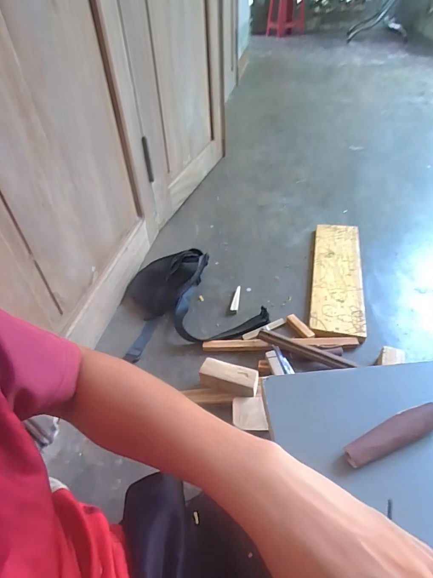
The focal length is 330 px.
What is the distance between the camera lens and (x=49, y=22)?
0.548 meters

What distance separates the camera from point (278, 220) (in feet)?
3.475

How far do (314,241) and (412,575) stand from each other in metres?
0.821

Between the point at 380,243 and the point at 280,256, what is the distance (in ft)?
0.986

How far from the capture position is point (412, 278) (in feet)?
2.792

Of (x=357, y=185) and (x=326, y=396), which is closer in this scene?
(x=326, y=396)

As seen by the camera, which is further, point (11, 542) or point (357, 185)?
point (357, 185)

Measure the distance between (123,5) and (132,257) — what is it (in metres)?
0.583

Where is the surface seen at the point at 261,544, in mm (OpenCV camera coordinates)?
(27, 155, 202)

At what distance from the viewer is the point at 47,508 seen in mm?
264

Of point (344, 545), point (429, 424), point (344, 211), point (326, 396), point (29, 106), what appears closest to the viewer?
point (344, 545)

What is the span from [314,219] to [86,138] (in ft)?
2.233

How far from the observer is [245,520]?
0.696ft

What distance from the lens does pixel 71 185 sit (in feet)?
2.024

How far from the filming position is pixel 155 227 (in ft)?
3.254

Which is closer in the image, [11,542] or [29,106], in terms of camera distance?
[11,542]

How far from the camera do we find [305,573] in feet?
0.626

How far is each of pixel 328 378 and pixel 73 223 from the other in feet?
1.694

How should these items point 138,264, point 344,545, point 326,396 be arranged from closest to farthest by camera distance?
point 344,545, point 326,396, point 138,264

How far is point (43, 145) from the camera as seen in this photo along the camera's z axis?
532 millimetres

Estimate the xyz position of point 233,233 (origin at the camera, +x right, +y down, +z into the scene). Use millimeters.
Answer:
(51, -171, 1022)

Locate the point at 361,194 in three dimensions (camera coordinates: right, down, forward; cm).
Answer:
(50.6, -32.8, 116.2)

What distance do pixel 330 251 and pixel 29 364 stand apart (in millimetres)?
794
